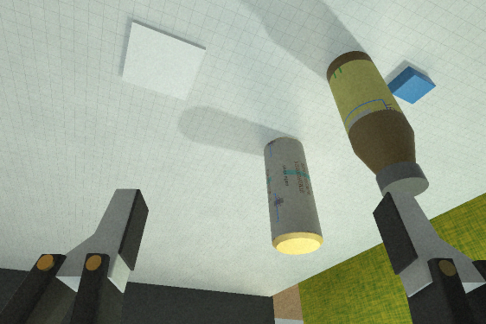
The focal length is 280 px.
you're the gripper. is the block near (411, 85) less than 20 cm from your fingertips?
no
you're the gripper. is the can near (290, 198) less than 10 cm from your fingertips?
no
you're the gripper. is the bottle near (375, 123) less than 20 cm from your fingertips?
yes
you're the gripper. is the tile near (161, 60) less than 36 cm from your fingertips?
yes
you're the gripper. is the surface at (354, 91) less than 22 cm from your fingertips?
yes
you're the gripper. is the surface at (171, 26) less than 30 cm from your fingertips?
yes
